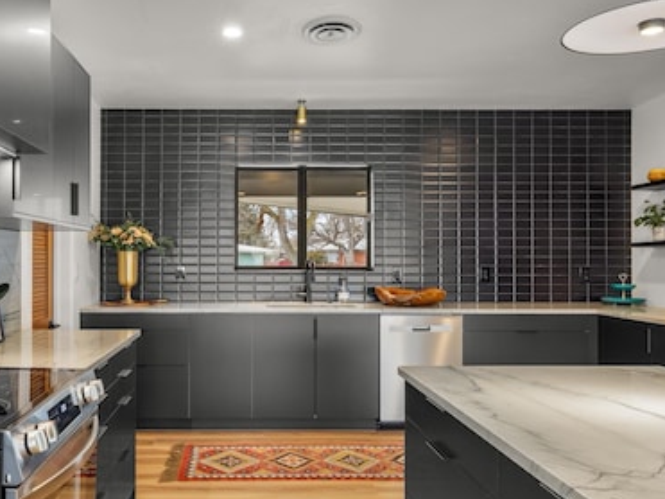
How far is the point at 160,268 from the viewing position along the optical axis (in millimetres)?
4486

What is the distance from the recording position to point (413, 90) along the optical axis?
4.32 metres

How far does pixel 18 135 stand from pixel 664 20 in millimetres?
1844

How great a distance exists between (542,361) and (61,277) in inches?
130

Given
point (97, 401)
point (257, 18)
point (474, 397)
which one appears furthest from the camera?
point (257, 18)

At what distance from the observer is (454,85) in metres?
4.22

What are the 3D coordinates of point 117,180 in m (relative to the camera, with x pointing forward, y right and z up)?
(4.45, -1.69, 0.54)

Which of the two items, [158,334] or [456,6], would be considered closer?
[456,6]

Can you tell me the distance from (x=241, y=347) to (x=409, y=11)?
2339mm

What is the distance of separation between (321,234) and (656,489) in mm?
3881

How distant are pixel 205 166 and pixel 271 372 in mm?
1695

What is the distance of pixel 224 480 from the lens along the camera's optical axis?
313 centimetres

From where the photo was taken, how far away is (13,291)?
2.82 metres

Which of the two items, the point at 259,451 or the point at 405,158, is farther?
the point at 405,158

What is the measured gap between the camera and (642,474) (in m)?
1.03

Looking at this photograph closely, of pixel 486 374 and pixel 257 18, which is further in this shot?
pixel 257 18

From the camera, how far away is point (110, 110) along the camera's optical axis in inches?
175

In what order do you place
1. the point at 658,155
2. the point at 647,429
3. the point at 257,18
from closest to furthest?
1. the point at 647,429
2. the point at 257,18
3. the point at 658,155

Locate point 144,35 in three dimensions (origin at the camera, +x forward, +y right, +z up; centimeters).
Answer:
(307, -102, 115)

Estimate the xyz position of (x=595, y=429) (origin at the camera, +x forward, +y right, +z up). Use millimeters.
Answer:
(1297, 532, -371)

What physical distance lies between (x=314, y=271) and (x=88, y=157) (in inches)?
82.4

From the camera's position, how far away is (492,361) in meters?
4.25

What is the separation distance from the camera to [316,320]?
410 cm
